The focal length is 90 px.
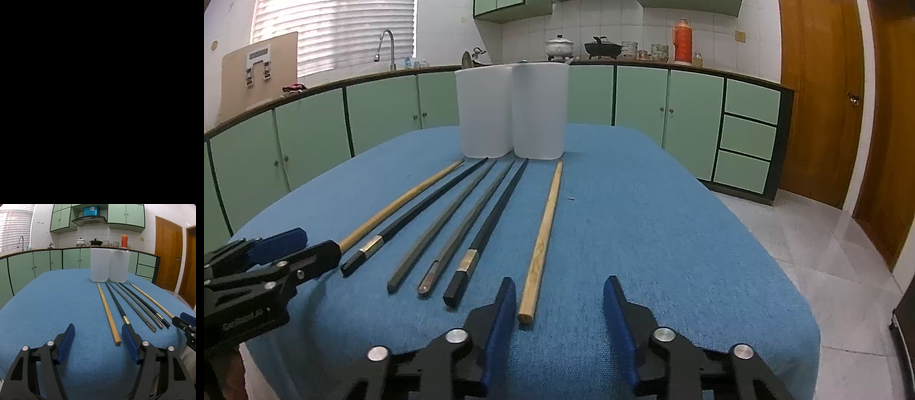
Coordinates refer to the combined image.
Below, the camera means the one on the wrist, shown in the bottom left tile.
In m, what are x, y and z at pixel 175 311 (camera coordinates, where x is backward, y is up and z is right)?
(-0.179, -0.024, 0.204)

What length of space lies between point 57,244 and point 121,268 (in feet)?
9.249

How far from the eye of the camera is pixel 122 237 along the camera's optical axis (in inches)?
57.76

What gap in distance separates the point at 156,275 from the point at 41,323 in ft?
6.603

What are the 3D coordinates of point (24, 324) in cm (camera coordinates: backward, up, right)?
(-12.0, -3.9, -12.8)

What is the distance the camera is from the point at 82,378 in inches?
2.63

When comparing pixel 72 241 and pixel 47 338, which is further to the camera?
pixel 72 241

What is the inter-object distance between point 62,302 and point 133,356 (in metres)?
0.169

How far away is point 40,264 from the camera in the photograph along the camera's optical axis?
1.339 meters

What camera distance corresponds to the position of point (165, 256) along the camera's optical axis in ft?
5.599

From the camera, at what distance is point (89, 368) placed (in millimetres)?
78

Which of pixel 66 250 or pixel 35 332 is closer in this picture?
pixel 35 332

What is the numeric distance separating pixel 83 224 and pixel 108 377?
9.090 feet

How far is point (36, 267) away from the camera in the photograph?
4.112 ft

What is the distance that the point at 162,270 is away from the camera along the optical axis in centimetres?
192.1

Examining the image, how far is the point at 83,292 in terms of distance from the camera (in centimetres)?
24.1

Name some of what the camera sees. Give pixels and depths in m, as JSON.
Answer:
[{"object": "blue cloth table", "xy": [37, 309], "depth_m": 0.162}, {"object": "black chopstick", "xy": [117, 306], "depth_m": 0.183}]

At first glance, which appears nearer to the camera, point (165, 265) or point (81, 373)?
point (81, 373)
